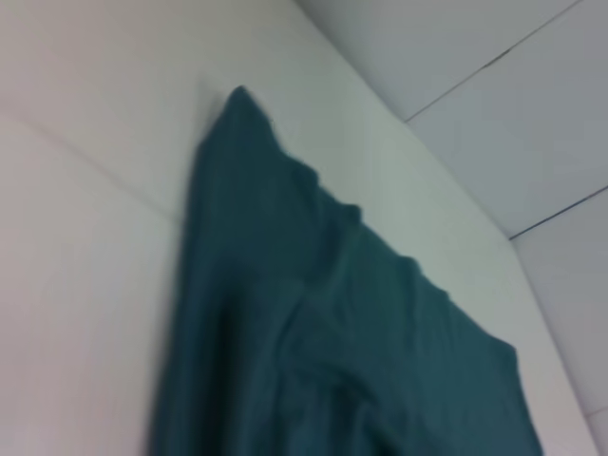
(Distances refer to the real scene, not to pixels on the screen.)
- distance pixel <265, 159> to pixel <431, 85>: 21.8 inches
- estimated depth of pixel <438, 35>: 35.0 inches
- which farther pixel <431, 85> or pixel <265, 159>: Pixel <431, 85>
- closer: pixel <401, 140> or pixel <140, 320>: Pixel <140, 320>
- pixel <569, 127> to pixel <140, 320> straight line: 37.0 inches
- measured depth of pixel <569, 127>: 39.9 inches
